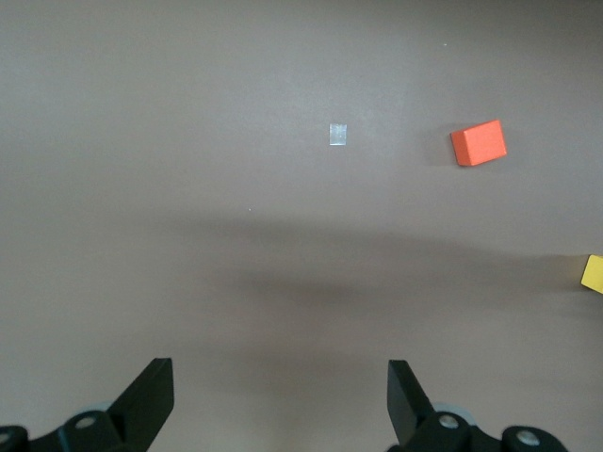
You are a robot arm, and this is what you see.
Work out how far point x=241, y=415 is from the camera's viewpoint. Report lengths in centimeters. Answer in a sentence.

Seen from the camera, point x=241, y=415 lies at a depth of 63.5 cm.

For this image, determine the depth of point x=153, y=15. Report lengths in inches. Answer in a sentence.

The distance between the lens and point x=153, y=15 is 19.9 in.

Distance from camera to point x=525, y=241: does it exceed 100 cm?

No.

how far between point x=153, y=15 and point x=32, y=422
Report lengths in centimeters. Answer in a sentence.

A straight line from point x=153, y=15 to point x=32, y=422 would be 71.3 cm long.

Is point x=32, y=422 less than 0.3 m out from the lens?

No.

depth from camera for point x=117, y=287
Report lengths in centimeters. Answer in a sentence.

Looking through the camera, point x=117, y=287 is about 59.0 cm away.

